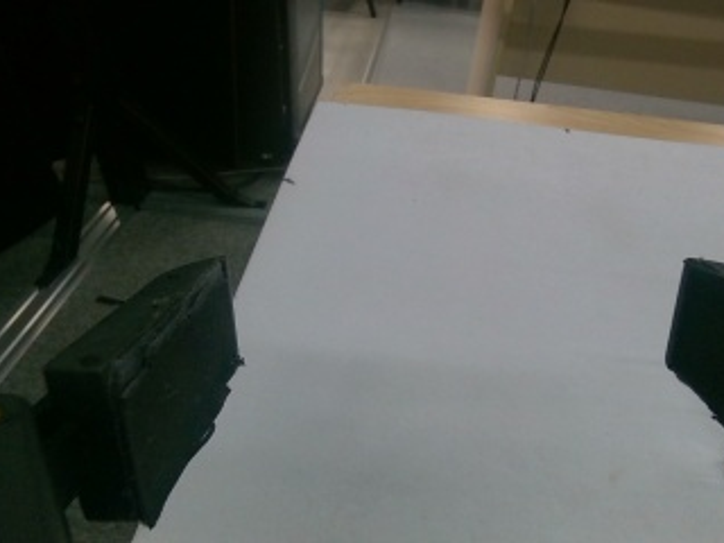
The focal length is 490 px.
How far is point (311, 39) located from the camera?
1.638 metres

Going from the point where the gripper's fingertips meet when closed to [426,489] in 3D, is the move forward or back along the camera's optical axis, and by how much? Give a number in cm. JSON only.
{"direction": "forward", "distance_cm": 5.4}

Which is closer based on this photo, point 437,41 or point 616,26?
point 616,26

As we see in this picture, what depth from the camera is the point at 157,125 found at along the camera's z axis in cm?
132.9

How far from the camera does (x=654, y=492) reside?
16.5 centimetres

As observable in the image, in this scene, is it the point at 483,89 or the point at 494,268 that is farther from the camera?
the point at 483,89

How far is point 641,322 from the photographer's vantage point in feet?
0.744

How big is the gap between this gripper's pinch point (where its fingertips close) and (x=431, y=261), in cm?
14.3

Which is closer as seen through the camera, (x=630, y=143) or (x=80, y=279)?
(x=630, y=143)

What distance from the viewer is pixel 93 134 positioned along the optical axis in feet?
4.133

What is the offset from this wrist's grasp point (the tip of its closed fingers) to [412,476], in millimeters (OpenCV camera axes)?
(-1, 68, 57)

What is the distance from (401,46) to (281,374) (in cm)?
288.5

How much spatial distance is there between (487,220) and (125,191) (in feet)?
4.506

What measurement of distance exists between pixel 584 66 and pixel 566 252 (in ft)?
4.677

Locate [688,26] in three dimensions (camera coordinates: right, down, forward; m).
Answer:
(0.928, -0.698, 1.315)

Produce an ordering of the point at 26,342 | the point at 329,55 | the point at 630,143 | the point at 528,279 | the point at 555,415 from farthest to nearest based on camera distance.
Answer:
the point at 329,55 → the point at 26,342 → the point at 630,143 → the point at 528,279 → the point at 555,415

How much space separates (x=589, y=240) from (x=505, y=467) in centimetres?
15.7

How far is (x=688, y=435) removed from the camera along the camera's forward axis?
0.597ft

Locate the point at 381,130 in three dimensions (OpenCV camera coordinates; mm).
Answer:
(15, -105, 366)

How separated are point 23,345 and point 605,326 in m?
1.171

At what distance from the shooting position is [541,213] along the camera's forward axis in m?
0.292

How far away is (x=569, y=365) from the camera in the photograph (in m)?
0.206

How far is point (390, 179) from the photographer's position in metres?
0.312

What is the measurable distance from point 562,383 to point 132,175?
144.0cm

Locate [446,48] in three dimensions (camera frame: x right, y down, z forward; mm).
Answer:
(489, -1276, 2776)

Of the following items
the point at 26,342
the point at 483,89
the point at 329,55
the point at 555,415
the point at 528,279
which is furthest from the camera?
the point at 329,55

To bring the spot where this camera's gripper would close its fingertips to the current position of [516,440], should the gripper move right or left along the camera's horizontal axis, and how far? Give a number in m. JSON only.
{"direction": "right", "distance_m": 0.039}
